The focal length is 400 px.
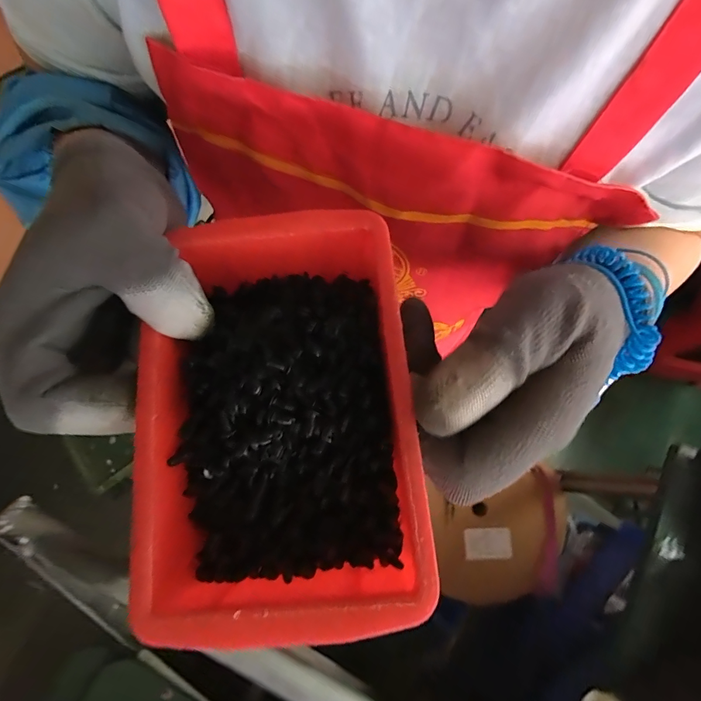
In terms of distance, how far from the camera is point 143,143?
24.5 centimetres

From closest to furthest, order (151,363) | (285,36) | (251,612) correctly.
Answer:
(251,612)
(151,363)
(285,36)

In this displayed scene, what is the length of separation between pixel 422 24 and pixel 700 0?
101mm

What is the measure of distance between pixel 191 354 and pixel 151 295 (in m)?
0.035

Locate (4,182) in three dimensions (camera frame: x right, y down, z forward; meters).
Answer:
(-0.212, -0.103, 0.247)

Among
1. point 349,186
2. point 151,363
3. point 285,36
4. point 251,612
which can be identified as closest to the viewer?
point 251,612

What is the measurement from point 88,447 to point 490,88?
1227 millimetres

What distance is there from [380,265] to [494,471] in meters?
0.084

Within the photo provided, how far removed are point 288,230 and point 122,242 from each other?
5.9 centimetres

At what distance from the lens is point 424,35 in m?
0.172

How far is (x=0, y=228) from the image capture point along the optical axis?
86.4 cm

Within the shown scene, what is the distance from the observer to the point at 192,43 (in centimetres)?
17.8

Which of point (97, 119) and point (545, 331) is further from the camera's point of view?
point (97, 119)

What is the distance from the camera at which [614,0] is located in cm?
14.7

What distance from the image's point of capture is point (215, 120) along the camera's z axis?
0.673 ft

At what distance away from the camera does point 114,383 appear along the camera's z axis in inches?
5.87

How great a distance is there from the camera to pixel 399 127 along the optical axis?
0.180 meters

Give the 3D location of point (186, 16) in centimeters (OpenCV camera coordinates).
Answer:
(-7.0, -14.2, 17.1)

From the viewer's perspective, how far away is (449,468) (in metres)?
0.135

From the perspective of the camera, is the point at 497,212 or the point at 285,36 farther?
the point at 497,212

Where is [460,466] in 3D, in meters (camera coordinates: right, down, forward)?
(0.037, 0.039, 0.134)

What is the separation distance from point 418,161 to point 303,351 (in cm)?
10.8

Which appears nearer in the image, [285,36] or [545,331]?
[545,331]
